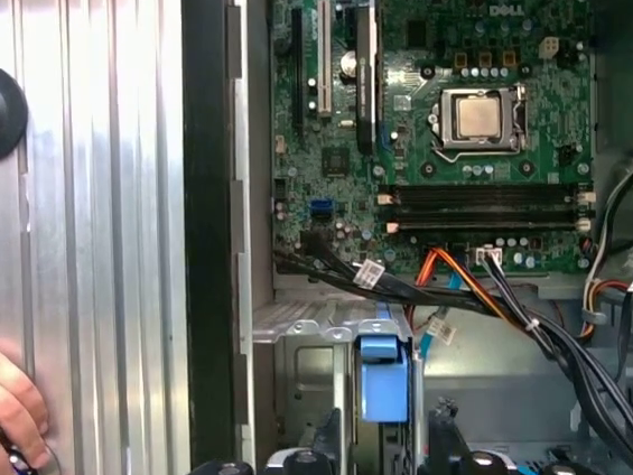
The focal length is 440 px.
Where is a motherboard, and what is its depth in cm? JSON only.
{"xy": [434, 124], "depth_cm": 33.7}
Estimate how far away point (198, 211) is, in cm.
18.6
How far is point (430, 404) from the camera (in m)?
0.361
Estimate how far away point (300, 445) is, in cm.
34.6
